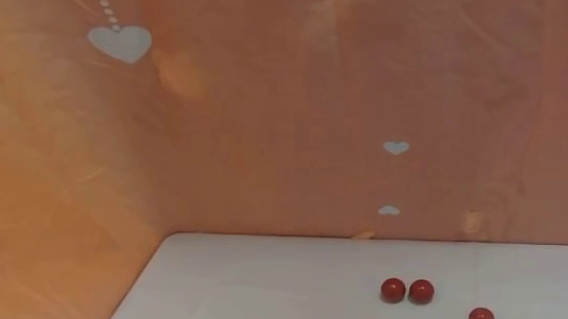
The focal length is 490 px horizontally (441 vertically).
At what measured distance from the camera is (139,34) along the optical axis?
591 mm

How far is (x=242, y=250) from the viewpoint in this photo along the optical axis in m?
0.799

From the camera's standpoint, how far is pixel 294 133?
62.5 centimetres

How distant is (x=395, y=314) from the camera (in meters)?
0.631

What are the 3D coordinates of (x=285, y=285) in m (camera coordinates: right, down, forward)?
(0.000, 0.198, 0.707)

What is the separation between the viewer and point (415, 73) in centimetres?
51.7

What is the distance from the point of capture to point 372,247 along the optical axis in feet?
2.467

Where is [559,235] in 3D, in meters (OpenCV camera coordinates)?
(0.409, 0.125, 0.670)

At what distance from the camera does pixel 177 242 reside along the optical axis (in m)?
0.847

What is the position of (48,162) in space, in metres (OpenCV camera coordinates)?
(-0.251, 0.007, 0.640)

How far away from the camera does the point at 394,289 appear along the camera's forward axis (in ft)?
2.138

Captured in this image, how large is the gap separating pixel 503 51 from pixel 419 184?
0.774ft

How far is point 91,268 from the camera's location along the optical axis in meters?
0.708
